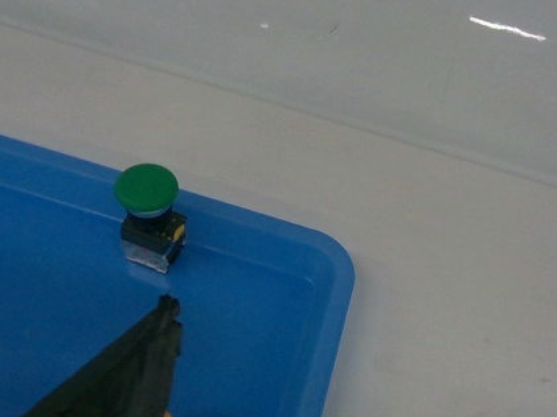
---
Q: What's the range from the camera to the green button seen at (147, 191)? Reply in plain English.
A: Measured from the camera, the green button seen at (147, 191) is 326 mm away.
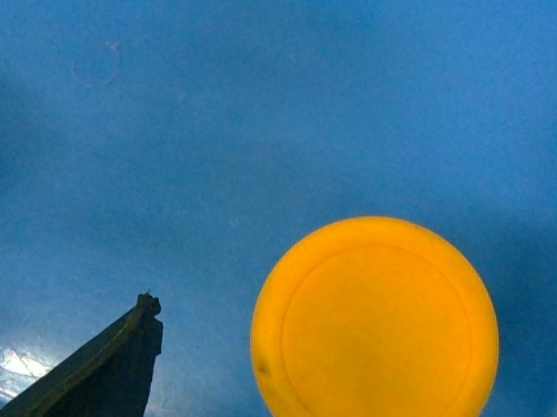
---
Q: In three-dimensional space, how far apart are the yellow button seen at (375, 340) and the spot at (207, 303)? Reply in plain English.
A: The segment joining the yellow button seen at (375, 340) and the spot at (207, 303) has a length of 86 mm.
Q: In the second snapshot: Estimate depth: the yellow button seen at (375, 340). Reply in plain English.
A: Measured from the camera, the yellow button seen at (375, 340) is 78 mm away.
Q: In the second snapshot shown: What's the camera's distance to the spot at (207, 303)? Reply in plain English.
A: The spot at (207, 303) has a depth from the camera of 157 mm.
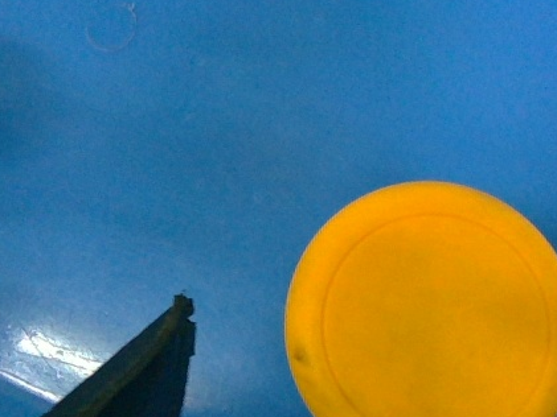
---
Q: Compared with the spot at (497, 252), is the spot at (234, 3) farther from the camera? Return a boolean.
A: True
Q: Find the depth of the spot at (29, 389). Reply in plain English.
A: Along the camera's viewing axis, the spot at (29, 389) is 148 mm out.
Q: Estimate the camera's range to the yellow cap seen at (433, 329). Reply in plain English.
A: The yellow cap seen at (433, 329) appears at a camera distance of 66 mm.
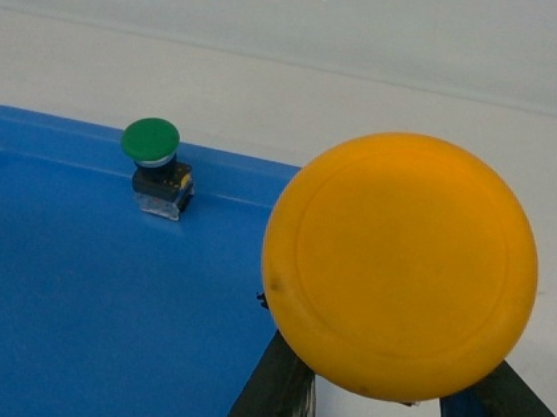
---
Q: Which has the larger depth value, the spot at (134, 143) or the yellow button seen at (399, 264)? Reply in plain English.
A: Between the spot at (134, 143) and the yellow button seen at (399, 264), the one lying at greater depth is the spot at (134, 143).
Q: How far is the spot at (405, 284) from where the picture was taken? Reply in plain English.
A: Looking through the camera, the spot at (405, 284) is about 67 mm away.
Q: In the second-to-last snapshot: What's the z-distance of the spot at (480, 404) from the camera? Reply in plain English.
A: By my estimate, the spot at (480, 404) is 63 mm from the camera.
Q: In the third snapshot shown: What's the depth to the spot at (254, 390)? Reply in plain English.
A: Looking through the camera, the spot at (254, 390) is about 138 mm away.
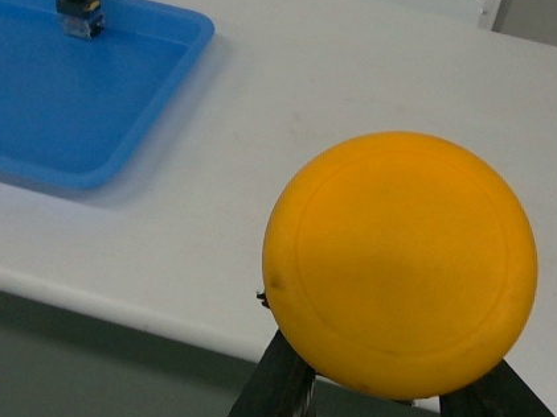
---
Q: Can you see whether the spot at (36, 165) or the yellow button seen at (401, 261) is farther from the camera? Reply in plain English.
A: Seen from the camera, of the spot at (36, 165) and the yellow button seen at (401, 261) the further one is the spot at (36, 165).
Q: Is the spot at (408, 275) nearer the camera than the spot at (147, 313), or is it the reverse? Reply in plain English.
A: Between the spot at (408, 275) and the spot at (147, 313), the one more in the foreground is the spot at (408, 275).
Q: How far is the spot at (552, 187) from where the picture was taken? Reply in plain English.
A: From where the picture was taken, the spot at (552, 187) is about 480 mm away.
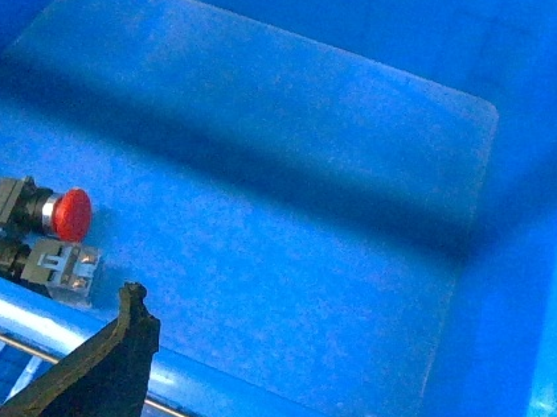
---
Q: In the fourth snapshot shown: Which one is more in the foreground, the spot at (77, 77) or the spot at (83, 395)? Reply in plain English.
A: Looking at the spot at (77, 77) and the spot at (83, 395), the camera sits closer to the spot at (83, 395).
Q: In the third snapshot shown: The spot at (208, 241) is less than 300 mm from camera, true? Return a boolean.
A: True
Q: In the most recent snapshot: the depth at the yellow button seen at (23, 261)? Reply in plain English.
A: The yellow button seen at (23, 261) lies at roughly 328 mm from the camera.
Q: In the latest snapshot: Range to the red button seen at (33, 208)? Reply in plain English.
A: The camera depth at the red button seen at (33, 208) is 350 mm.
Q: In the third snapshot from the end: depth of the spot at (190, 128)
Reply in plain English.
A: From the lens, the spot at (190, 128) is about 473 mm away.
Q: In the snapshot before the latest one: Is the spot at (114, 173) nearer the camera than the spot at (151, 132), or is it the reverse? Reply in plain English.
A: Comparing the spot at (114, 173) with the spot at (151, 132), the nearer to the camera is the spot at (114, 173).
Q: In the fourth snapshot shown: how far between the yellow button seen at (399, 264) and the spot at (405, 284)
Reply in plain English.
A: The distance from the yellow button seen at (399, 264) to the spot at (405, 284) is 3 mm.
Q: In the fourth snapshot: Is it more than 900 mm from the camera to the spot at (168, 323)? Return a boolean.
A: False
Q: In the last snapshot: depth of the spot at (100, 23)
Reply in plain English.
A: Seen from the camera, the spot at (100, 23) lies at a depth of 463 mm.
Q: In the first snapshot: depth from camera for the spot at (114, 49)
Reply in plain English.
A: The spot at (114, 49) sits 551 mm from the camera.
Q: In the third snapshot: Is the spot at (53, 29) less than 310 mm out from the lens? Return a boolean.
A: True
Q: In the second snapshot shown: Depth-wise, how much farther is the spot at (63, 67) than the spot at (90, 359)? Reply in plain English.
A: From the camera, the spot at (63, 67) is more distant than the spot at (90, 359) by 98 mm.
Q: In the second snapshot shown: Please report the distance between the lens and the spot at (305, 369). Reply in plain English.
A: The spot at (305, 369) appears at a camera distance of 79 mm.
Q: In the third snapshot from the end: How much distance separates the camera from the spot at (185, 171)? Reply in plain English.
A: Along the camera's viewing axis, the spot at (185, 171) is 380 mm out.
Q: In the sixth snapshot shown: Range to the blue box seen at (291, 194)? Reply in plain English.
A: The image puts the blue box seen at (291, 194) at a depth of 393 mm.
